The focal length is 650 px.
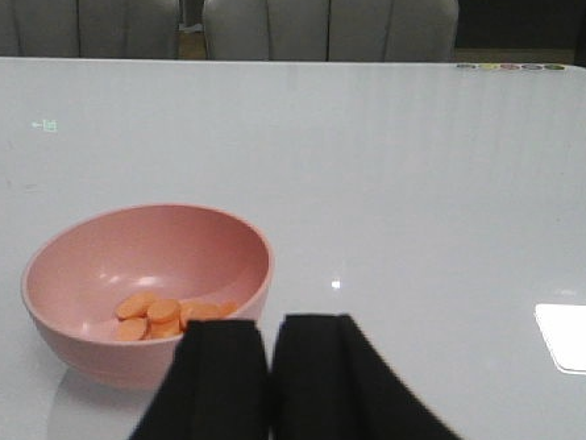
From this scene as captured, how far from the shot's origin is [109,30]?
1.325 meters

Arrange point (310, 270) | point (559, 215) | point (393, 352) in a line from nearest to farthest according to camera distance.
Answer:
point (393, 352)
point (310, 270)
point (559, 215)

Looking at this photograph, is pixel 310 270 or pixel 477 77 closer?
pixel 310 270

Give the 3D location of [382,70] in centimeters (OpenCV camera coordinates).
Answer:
(12.0, -20.0, 86.8)

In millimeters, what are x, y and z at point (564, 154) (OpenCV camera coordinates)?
(256, -62, 632)

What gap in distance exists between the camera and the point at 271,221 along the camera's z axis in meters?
0.510

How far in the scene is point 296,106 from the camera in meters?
0.746

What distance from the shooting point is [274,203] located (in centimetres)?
53.7

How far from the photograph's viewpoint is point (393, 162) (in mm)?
611

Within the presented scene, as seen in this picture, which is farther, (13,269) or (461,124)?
(461,124)

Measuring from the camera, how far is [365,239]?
0.490 meters

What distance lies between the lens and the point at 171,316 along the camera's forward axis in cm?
37.3

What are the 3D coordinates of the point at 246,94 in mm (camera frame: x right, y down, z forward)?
(-56, -153, 783)

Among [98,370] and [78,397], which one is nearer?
[98,370]

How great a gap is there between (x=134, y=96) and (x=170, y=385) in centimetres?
72.0

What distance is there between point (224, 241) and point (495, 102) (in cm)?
46.9

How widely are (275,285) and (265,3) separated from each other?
0.949 meters

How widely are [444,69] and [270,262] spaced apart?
601 mm

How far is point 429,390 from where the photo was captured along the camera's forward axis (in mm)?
357

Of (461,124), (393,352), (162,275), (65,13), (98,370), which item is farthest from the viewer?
(65,13)

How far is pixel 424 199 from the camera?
549mm

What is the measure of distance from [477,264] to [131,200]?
279mm

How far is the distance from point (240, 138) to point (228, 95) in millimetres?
140
